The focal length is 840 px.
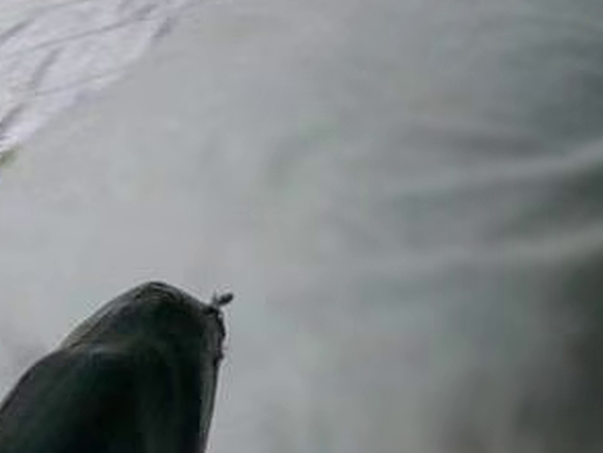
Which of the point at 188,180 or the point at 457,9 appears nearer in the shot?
the point at 188,180

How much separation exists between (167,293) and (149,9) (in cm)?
81.3

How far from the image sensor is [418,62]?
0.325m

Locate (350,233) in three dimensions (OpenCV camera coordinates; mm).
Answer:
(16, 2, 258)

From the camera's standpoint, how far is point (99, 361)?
7.8cm

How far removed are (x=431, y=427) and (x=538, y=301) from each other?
0.182 feet

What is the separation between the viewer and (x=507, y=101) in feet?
1.003

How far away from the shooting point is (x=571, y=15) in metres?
0.351

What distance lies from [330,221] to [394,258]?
26 mm

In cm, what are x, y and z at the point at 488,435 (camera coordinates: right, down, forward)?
(4.8, 5.4, 20.9)

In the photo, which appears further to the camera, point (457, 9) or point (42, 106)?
point (42, 106)

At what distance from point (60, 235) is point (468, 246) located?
0.459 ft

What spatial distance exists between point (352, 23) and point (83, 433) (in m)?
0.305

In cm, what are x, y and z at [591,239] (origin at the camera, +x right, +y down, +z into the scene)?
(9.5, 0.4, 26.3)

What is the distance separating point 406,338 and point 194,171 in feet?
0.354

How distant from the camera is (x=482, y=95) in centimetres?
30.8

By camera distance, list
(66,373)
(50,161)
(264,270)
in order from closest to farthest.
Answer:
(66,373) < (264,270) < (50,161)

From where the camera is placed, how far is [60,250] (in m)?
0.293

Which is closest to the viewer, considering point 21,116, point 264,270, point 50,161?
point 264,270

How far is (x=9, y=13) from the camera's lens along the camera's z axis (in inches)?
35.13

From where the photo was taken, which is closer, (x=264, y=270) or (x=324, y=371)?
(x=324, y=371)

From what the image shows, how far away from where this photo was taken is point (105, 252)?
0.284 meters

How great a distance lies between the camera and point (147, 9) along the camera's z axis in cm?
87.0
